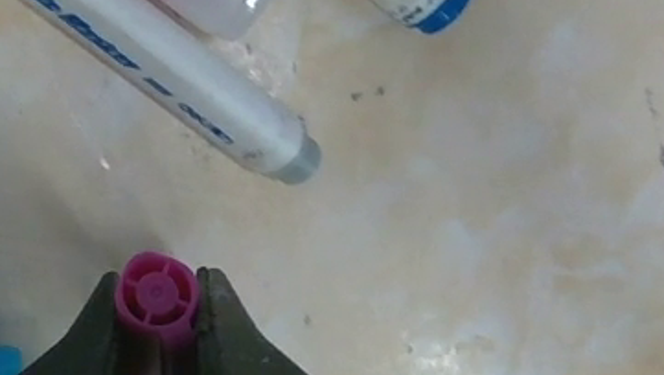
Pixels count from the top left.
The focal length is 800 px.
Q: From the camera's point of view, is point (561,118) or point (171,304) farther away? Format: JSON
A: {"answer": "point (561,118)"}
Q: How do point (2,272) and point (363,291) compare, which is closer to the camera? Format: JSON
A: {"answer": "point (2,272)"}
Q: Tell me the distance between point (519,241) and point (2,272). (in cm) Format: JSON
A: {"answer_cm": 11.3}
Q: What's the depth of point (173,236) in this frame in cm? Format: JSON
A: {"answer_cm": 15.6}
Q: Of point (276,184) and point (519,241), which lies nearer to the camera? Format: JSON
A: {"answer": "point (276,184)"}
